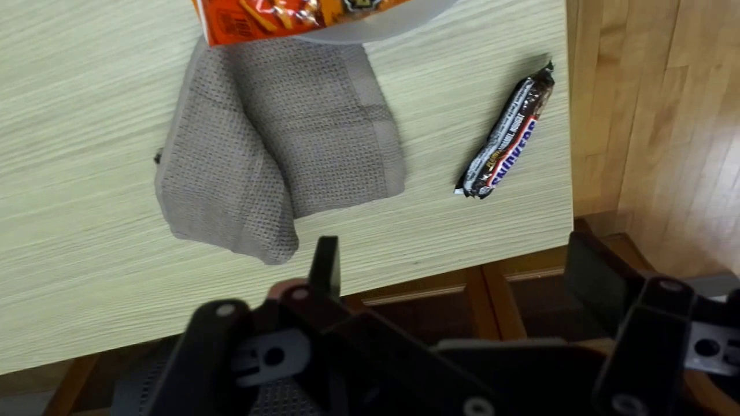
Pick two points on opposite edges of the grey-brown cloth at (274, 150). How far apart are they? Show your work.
Actual span ~ 19.7 cm
Opposite edges: (166, 140), (403, 163)
Span in the image = sqrt((403 - 166)**2 + (163 - 140)**2) = 238 px
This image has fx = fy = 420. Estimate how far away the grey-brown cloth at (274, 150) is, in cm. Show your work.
Distance from the camera = focal length * actual span / span in the image = 420 * 19.7 / 238 = 34.8 cm
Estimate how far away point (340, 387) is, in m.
0.100
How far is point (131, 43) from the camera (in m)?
0.337
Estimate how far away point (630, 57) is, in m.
0.995
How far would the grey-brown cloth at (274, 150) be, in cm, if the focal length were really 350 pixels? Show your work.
Distance from the camera = focal length * actual span / span in the image = 350 * 19.7 / 238 = 29.0 cm
